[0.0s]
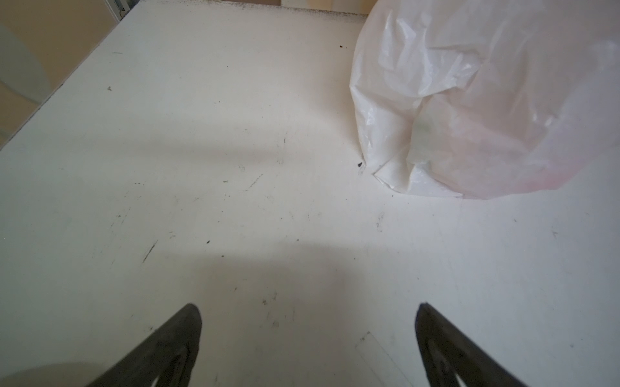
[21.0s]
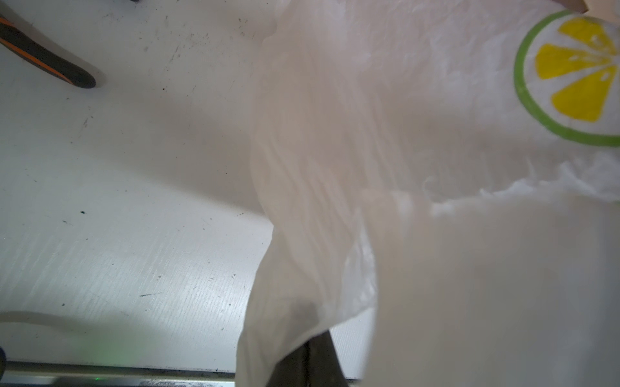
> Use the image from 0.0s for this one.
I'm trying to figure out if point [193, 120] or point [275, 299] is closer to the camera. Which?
point [275, 299]
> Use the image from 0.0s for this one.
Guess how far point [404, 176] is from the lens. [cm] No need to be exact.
17 cm
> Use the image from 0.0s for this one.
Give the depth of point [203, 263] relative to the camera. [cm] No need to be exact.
14 cm
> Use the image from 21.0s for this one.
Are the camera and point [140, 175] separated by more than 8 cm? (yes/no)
yes
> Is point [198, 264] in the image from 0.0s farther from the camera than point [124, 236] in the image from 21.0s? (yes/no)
no
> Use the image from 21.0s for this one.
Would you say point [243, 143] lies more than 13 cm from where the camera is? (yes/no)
yes
